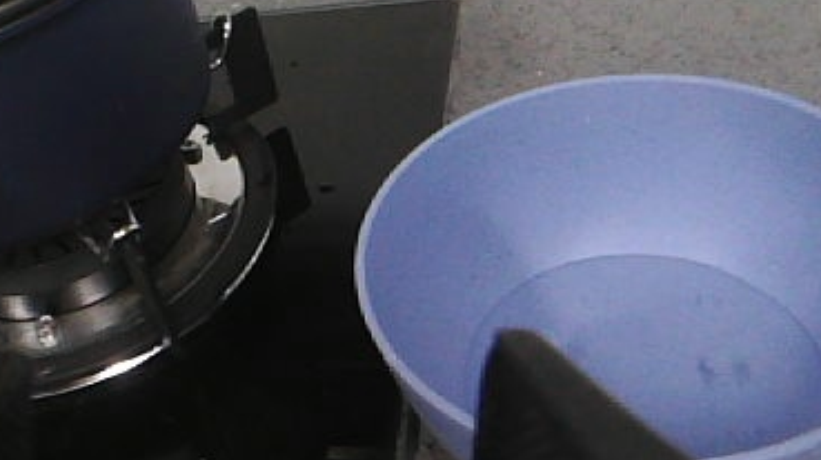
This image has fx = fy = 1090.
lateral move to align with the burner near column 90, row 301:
left by 6 centimetres
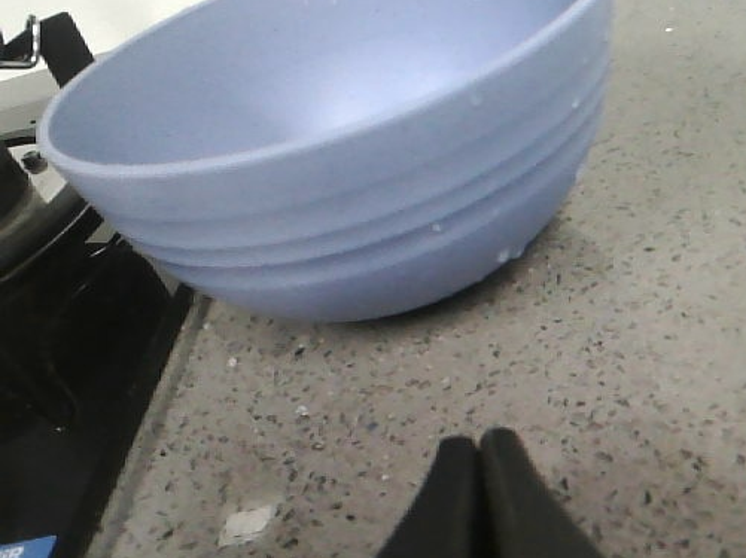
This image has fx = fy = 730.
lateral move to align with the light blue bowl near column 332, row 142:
left by 3 centimetres
